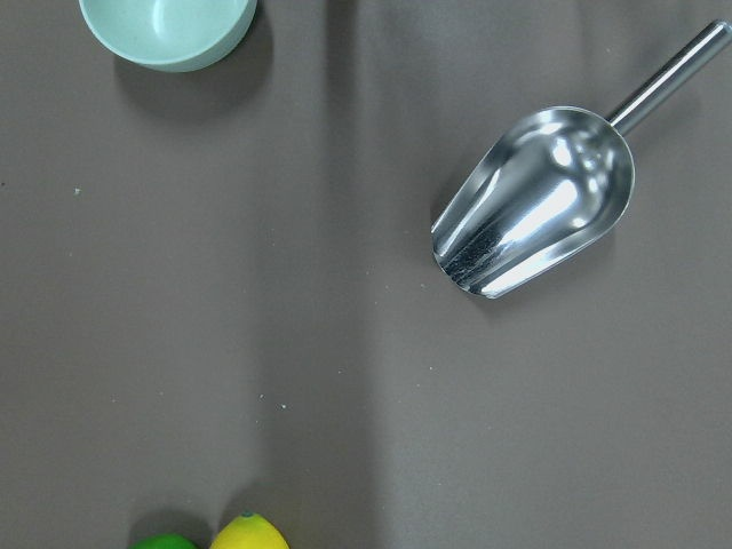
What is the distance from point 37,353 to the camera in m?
0.437

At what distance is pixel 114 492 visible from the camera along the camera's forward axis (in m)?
0.425

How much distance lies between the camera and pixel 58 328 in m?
0.436

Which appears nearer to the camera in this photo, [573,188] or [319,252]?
[573,188]

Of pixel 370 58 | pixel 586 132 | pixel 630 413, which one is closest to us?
pixel 586 132

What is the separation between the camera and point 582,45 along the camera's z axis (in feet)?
1.318

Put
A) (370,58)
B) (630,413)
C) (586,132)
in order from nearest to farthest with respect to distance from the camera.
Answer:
(586,132) → (630,413) → (370,58)

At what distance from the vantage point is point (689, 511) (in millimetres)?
381

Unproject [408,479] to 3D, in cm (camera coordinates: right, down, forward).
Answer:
(3.2, 15.8, 40.2)

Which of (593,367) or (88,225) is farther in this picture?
(88,225)

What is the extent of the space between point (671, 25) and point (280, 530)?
48.7cm

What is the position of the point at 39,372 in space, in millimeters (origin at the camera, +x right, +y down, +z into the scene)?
(-271, 82, 436)

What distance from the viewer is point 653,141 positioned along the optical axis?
0.393 meters

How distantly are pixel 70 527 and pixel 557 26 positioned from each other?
0.554 meters

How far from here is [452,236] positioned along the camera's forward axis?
15.37 inches

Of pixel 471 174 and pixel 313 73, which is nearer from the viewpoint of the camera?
pixel 471 174

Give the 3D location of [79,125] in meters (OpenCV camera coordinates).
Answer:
(-0.241, -0.123, 0.441)

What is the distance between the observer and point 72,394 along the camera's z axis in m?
0.432

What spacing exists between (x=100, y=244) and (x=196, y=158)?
107 mm

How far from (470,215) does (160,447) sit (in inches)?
11.96

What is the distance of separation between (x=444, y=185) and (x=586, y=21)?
0.165 m

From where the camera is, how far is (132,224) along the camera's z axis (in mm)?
433

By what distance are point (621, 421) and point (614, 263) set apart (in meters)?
0.116
